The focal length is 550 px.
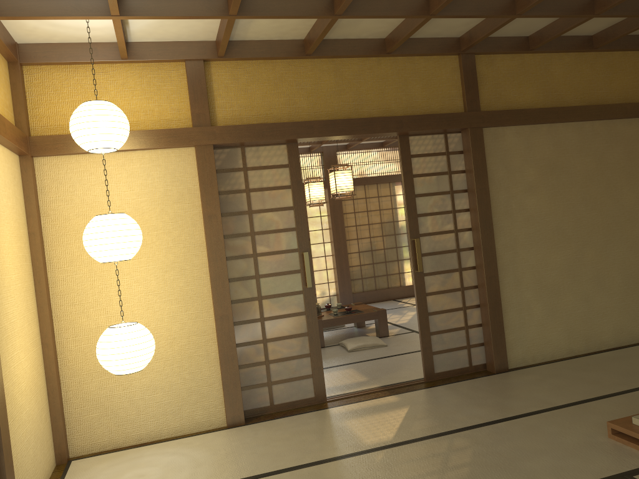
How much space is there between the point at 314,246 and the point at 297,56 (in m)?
5.98

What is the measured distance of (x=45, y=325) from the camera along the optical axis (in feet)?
13.0

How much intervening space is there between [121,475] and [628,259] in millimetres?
4930

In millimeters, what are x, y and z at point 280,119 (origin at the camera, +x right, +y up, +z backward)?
(-321, 989, -4555)

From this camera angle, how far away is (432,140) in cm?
507

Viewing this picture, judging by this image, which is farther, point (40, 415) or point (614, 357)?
point (614, 357)

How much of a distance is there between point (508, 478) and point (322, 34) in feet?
10.5

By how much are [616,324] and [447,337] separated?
1.78 meters

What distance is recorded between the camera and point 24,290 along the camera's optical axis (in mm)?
3650

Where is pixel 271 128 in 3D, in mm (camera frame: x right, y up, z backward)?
(-390, 893, -4461)

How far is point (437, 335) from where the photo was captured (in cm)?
505

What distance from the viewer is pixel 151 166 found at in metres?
4.27

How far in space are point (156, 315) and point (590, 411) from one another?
322 cm

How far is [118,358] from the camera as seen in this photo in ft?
11.1

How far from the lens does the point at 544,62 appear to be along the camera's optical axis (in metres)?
5.26

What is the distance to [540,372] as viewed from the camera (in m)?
4.86

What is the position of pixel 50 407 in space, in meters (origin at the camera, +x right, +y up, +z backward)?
(-1.93, -1.21, -3.97)

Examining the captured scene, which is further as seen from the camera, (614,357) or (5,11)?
(614,357)

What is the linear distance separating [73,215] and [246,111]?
155 centimetres

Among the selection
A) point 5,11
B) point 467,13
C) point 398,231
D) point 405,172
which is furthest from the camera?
point 398,231

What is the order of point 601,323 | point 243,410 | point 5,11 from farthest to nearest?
point 601,323
point 243,410
point 5,11

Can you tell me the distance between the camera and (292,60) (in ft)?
15.1

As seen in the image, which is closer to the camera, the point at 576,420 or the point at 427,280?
the point at 576,420
